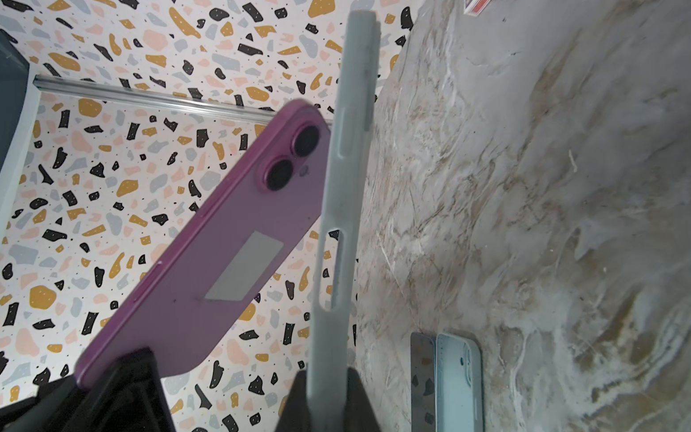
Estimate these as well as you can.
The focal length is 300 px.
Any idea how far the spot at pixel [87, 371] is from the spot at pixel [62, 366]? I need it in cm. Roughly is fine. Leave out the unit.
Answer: 86
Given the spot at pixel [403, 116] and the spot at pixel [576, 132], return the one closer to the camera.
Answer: spot at pixel [576, 132]
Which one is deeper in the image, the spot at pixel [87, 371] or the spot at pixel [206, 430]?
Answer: spot at pixel [206, 430]
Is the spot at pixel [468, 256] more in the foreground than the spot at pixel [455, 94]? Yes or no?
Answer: Yes.
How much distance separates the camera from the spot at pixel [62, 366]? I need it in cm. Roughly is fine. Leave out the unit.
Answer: 68
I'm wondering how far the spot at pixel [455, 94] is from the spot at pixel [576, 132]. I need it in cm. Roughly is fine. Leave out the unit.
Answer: 20
